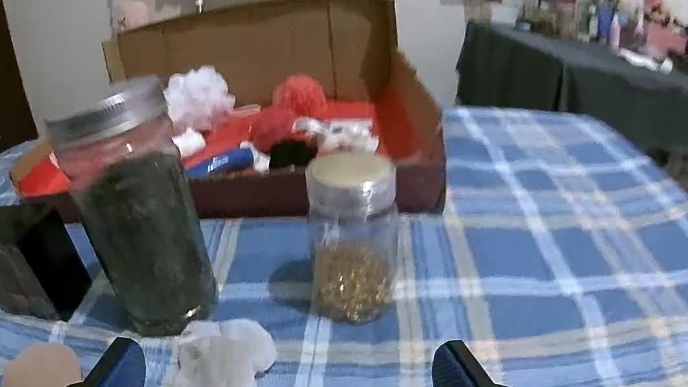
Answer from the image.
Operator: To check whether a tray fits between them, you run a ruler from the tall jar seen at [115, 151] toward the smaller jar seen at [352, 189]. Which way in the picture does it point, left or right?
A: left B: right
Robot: B
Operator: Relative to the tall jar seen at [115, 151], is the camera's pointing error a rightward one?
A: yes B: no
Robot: A
